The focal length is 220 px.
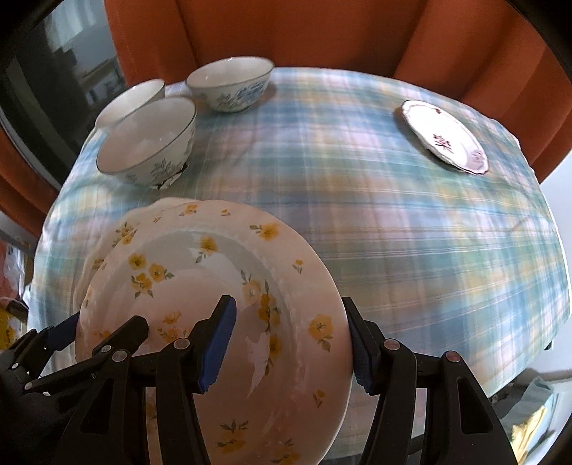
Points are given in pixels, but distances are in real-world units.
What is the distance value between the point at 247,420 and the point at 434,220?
0.26 metres

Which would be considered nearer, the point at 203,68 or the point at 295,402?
the point at 295,402

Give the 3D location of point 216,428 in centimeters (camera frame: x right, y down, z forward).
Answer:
(-4.0, 10.6, 9.1)

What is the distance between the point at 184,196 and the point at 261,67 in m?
0.22

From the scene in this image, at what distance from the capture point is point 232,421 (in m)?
0.09

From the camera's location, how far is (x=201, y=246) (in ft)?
0.44

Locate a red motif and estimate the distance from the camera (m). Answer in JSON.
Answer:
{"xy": [443, 142], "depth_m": 0.265}

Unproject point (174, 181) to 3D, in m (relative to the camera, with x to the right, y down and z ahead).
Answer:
(-0.127, -0.074, 0.227)

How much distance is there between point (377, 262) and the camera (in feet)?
0.63

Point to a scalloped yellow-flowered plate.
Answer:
(143, 217)

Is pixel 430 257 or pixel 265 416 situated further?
pixel 430 257

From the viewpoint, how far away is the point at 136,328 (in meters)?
0.11

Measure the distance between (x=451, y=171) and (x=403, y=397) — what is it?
330 millimetres

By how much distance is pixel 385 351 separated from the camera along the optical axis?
0.07m

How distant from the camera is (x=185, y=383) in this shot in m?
0.06

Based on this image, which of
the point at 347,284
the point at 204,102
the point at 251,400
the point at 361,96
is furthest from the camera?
the point at 361,96

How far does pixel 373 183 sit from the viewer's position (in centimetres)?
22.8

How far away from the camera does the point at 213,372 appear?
7.1 centimetres

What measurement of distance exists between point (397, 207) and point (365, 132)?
0.13m
